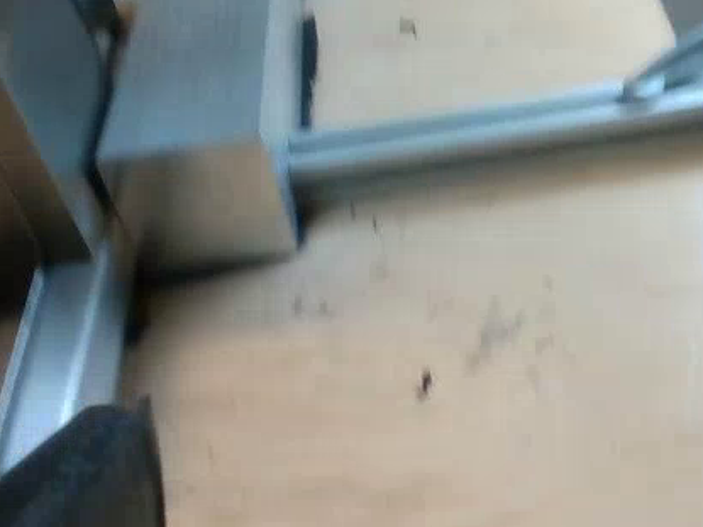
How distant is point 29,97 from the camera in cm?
44.1

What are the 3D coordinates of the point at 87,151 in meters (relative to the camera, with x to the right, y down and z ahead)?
(-0.124, -0.053, 0.497)

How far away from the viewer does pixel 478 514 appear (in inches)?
15.80

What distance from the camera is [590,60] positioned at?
0.61 meters

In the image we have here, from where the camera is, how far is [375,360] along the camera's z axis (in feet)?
1.54

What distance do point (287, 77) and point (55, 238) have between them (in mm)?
183

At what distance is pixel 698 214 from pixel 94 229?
0.29 m

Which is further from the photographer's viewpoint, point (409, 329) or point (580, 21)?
point (580, 21)

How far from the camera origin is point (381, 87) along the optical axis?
629 mm

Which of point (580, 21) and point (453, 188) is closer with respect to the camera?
point (453, 188)

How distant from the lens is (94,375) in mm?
445

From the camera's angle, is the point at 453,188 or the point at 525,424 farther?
the point at 453,188

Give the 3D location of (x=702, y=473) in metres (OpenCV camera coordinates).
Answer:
(0.134, 0.081, 0.394)

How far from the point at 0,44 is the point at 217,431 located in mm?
183

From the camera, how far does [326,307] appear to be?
0.50 meters

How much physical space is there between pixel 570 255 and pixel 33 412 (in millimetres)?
249

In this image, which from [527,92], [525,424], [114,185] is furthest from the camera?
[527,92]

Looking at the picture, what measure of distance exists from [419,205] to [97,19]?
217 millimetres

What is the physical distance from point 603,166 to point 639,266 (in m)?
0.08

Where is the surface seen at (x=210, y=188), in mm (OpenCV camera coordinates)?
(-67, -36, 499)

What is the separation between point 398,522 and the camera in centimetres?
40.6

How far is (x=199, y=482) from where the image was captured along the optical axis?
44.0 centimetres

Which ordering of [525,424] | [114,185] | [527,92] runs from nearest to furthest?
[525,424], [114,185], [527,92]
